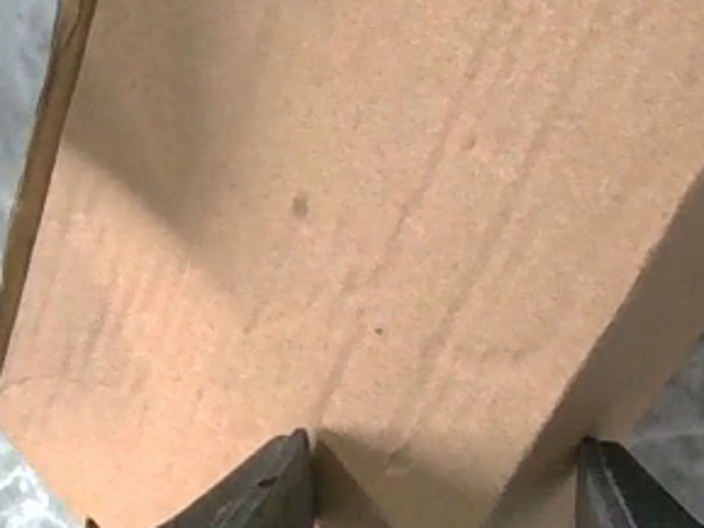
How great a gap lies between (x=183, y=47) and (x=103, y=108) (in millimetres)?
20

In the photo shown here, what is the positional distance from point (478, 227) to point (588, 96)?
0.82 inches

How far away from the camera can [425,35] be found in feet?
0.422

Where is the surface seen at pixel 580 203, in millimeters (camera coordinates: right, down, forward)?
(25, -7, 114)

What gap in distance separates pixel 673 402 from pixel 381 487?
0.053 meters

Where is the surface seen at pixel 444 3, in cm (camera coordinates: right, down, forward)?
(1.1, -3.1, 12.6)

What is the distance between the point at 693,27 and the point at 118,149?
0.098 m

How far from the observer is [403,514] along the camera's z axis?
137mm

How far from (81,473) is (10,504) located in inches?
6.83

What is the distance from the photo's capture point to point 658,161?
107 mm

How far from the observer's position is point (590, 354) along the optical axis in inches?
4.56

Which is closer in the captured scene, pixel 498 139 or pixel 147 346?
pixel 498 139

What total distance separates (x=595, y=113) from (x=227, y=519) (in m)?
0.058

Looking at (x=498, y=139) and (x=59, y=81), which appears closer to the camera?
(x=498, y=139)

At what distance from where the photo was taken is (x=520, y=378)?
12.2 centimetres

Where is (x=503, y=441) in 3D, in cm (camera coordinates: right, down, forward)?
(1.8, 2.1, 12.5)

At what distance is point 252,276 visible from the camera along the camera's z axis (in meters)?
0.155

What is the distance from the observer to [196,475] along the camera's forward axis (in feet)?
0.553

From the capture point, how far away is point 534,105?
0.118m

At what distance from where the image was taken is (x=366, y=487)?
14.2 cm

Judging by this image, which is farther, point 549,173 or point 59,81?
point 59,81
